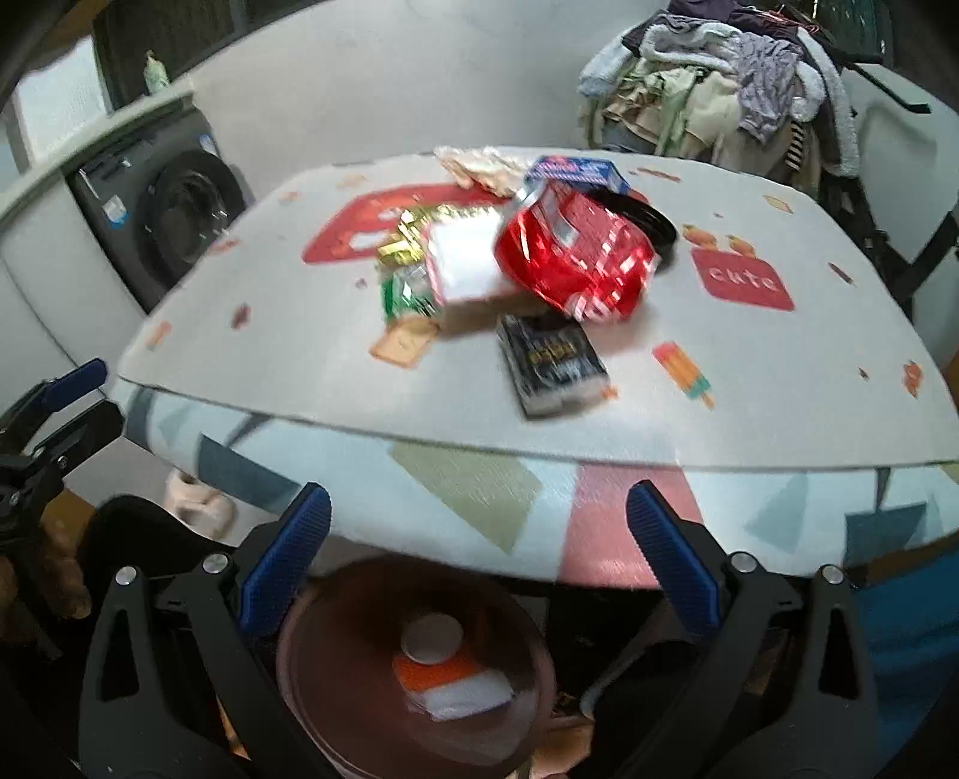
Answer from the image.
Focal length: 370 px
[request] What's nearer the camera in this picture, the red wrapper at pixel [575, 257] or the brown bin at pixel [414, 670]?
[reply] The red wrapper.
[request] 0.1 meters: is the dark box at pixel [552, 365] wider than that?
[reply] No.
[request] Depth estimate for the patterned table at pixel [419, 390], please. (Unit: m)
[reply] 0.23 meters.
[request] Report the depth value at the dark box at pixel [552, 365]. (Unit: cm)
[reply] 20 centimeters.
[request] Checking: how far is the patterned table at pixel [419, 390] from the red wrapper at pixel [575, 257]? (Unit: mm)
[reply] 128 millimeters.
